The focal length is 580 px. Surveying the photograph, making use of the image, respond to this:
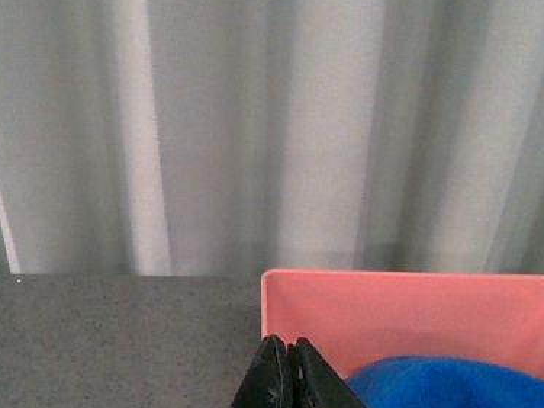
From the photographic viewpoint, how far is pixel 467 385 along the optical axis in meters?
0.385

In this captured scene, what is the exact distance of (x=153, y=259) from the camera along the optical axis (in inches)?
24.74

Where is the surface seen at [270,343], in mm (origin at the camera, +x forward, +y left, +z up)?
(95, 0, -23)

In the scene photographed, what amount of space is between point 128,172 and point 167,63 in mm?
125

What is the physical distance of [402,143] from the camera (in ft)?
1.984

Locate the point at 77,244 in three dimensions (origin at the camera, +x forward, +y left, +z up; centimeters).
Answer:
(64.1, 22.2, -4.6)

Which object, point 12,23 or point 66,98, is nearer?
point 12,23

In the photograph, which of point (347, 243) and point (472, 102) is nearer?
point (472, 102)

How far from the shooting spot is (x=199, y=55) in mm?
526

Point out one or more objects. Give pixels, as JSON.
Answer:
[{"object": "pink bin", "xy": [415, 292]}]

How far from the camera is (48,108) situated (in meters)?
0.551

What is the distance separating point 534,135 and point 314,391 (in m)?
0.561

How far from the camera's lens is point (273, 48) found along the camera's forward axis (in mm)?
534

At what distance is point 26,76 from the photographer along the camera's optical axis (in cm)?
52.6

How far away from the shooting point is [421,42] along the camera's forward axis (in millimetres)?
552

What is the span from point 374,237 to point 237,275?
161 millimetres

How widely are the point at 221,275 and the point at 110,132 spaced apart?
0.202 meters
